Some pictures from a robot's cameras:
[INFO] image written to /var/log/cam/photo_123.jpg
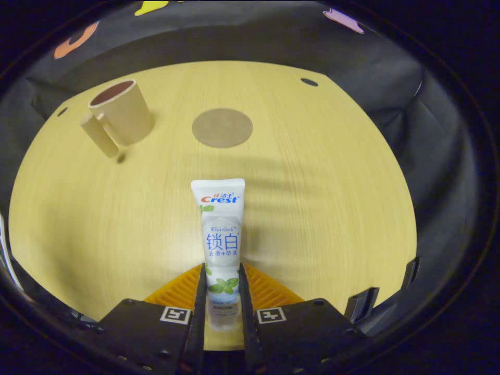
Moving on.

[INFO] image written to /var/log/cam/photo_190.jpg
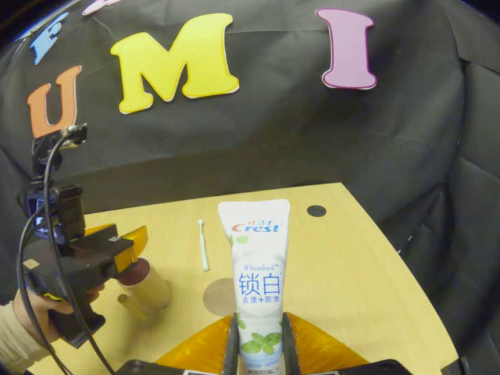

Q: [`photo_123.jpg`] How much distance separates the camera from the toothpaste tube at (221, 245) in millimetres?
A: About 117 mm.
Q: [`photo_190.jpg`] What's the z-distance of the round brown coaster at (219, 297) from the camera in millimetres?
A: 361 mm or so.
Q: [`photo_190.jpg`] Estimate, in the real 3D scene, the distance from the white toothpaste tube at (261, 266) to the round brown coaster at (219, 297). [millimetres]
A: About 309 mm, straight-line.
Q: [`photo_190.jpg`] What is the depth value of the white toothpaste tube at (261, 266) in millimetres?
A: Depth: 117 mm.
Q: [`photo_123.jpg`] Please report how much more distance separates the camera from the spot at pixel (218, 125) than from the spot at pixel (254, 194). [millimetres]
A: It's 39 mm farther away.
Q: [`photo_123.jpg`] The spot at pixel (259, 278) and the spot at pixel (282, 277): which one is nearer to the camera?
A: The spot at pixel (259, 278) is in front.
